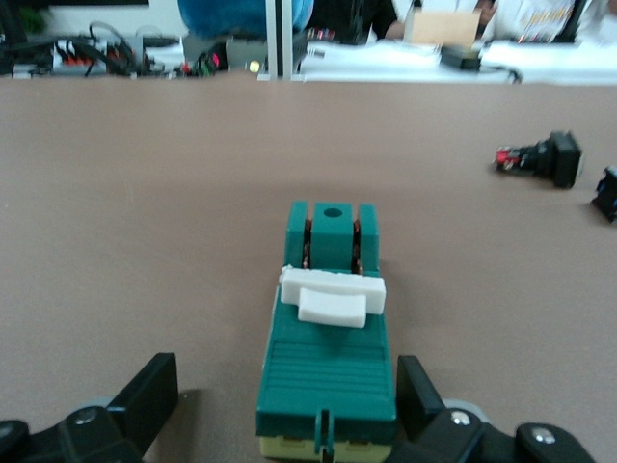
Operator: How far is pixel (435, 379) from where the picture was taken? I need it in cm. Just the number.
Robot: 15.9
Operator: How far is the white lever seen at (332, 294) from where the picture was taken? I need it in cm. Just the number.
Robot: 13.6
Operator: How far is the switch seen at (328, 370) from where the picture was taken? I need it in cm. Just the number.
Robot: 12.7
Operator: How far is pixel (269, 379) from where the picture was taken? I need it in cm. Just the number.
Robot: 12.4
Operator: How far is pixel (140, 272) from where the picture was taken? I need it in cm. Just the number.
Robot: 21.7
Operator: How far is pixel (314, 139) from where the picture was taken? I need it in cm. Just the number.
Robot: 40.6
